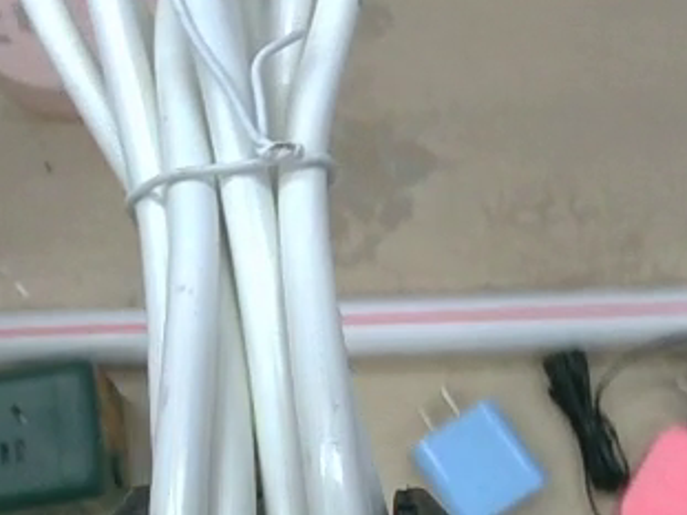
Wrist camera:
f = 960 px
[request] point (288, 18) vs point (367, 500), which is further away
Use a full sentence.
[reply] Comparing point (367, 500) and point (288, 18), the more distant object is point (288, 18).
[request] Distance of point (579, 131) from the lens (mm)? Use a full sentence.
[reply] In camera coordinates, point (579, 131) has a depth of 475 millimeters.
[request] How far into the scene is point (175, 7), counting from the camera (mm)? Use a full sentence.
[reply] The camera sees point (175, 7) at a depth of 138 millimeters.
